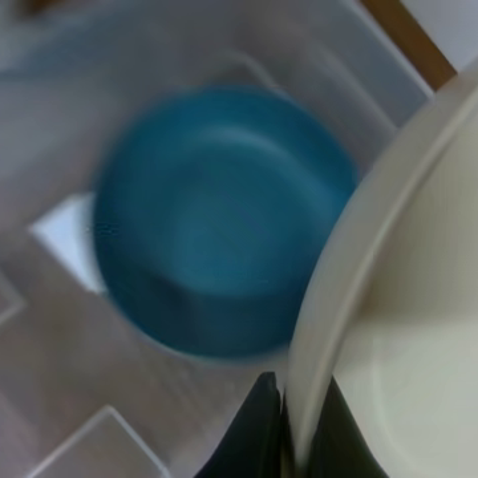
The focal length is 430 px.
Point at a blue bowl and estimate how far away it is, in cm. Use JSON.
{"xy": [227, 179], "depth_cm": 35.7}
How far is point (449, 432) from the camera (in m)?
0.114
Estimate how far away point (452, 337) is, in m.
0.105
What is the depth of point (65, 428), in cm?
32.0
